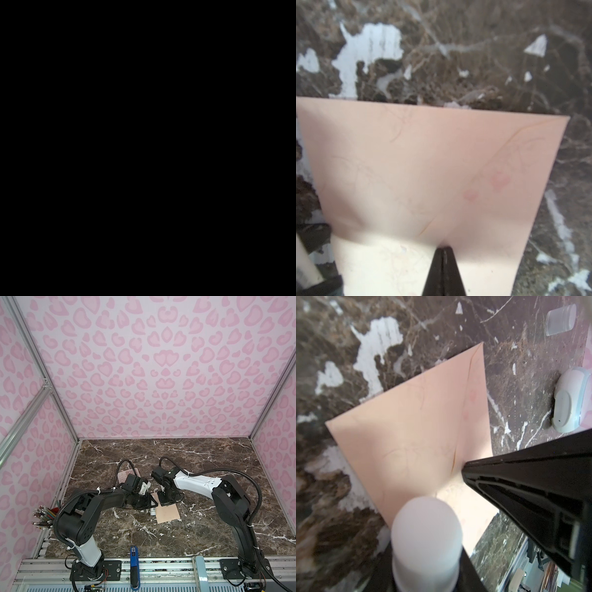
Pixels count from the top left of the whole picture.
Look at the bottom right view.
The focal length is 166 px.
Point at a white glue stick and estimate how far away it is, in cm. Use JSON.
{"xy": [427, 539], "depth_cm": 5.2}
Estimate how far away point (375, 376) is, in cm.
7.3
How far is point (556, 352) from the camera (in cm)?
26.2
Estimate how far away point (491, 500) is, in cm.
12.0
